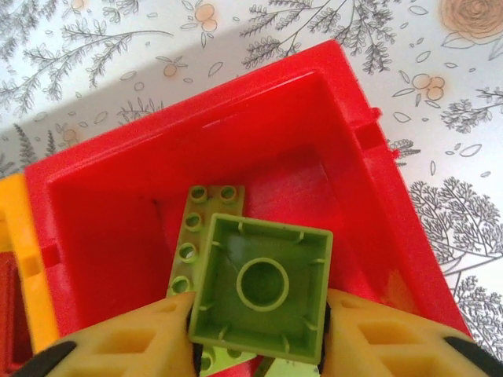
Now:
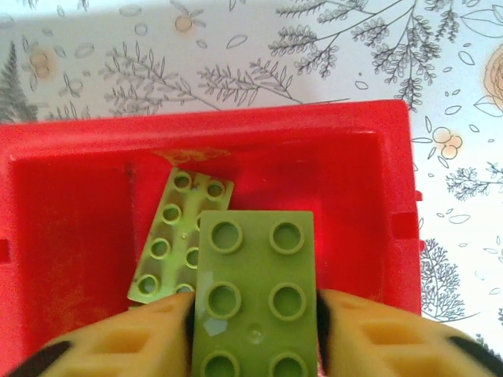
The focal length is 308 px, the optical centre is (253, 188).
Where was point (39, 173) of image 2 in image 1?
[73, 193]
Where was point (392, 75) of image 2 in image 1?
[356, 48]
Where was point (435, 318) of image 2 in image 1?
[485, 257]
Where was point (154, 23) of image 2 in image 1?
[147, 78]
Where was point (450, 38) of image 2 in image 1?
[396, 0]
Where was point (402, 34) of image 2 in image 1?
[352, 12]
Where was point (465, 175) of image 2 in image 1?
[460, 108]
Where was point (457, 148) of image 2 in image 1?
[441, 87]
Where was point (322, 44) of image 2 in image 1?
[286, 45]
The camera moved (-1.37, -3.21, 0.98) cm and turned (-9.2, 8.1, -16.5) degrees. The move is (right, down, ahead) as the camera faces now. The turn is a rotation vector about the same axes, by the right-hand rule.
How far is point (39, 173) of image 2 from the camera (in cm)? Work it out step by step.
In image 1: (73, 193)
Lens distortion: small
Without the rotation = (73, 193) rotated by (9.2, -8.1, 16.5) degrees = (18, 77)
Parallax in y = 77 - 173 = -96 px
Pixels from centre = 77 - 188 = -111 px
Depth = (focal length * move down - pixels from centre * move ahead) / parallax = (308 * (-3.21) - (-111) * 0.98) / (-96) = (-988.68 - (-108.78)) / (-96) = -879.9 / (-96) = 9.2 cm
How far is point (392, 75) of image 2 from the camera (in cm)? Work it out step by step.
In image 1: (356, 48)
Lens distortion: small
Without the rotation = (356, 48) rotated by (9.2, -8.1, 16.5) degrees = (360, 24)
Parallax in y = 24 - 75 = -51 px
Pixels from centre = 24 - 188 = -164 px
Depth = (focal length * move down - pixels from centre * move ahead) / parallax = (308 * (-3.21) - (-164) * 0.98) / (-51) = (-988.68 - (-160.72)) / (-51) = -827.96 / (-51) = 16.2 cm
